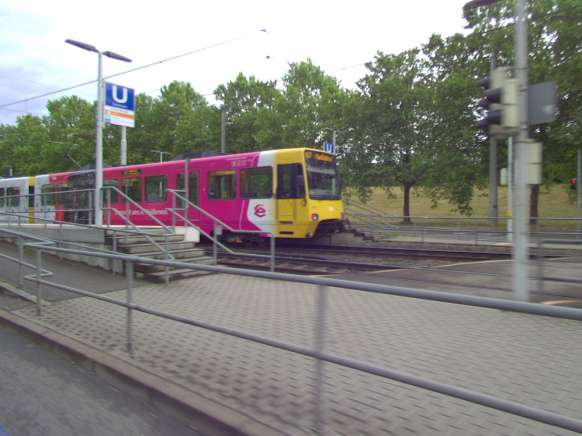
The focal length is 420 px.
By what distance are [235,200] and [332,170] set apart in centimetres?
453

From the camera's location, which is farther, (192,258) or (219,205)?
(219,205)

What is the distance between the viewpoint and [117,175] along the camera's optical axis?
64.7 ft

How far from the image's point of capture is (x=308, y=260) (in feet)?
40.7

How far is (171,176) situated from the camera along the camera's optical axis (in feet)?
57.8

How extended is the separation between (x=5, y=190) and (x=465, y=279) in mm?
27405

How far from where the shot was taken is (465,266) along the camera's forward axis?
9103 mm

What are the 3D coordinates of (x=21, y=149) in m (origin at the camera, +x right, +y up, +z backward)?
(-39.28, 9.86, -63.19)

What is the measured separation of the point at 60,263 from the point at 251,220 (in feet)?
21.5

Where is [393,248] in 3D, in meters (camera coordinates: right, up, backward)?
(3.70, -1.06, -14.89)

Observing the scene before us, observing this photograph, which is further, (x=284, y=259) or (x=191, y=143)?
(x=191, y=143)

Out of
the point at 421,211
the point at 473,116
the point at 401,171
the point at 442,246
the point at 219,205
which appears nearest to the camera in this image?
the point at 442,246

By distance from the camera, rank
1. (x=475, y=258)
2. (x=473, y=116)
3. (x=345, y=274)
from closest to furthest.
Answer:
(x=345, y=274)
(x=475, y=258)
(x=473, y=116)

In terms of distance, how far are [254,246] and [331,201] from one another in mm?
3495

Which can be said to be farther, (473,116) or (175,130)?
(175,130)

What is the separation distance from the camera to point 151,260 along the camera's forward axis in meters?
7.56

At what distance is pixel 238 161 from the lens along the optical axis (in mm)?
15505

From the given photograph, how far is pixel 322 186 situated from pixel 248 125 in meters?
27.7

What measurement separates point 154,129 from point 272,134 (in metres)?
18.6

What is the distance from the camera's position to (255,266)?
12091 mm

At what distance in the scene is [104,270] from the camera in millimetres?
9042

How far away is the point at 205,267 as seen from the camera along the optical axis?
8974mm

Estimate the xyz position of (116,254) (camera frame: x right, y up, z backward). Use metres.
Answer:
(-3.40, -0.69, -8.38)
